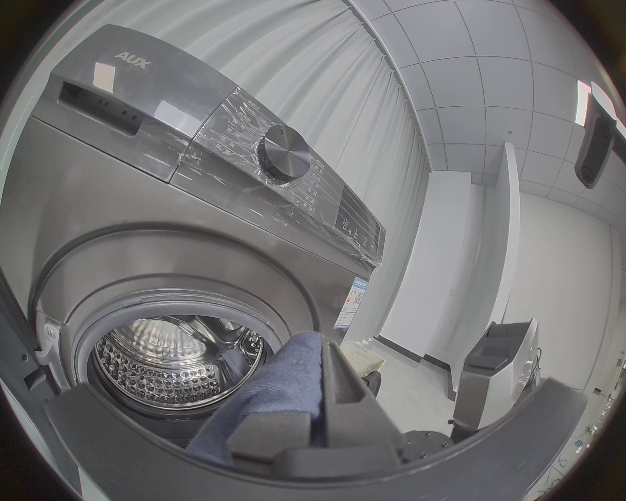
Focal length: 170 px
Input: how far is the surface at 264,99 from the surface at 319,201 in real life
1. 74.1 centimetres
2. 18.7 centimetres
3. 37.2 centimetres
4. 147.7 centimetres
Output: 1.
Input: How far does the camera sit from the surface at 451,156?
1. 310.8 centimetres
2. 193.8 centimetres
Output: 2.
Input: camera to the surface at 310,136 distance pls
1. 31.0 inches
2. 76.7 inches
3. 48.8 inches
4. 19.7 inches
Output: 1.
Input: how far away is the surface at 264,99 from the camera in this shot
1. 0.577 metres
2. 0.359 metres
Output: 1.
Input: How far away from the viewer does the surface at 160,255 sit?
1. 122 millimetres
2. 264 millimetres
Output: 1.
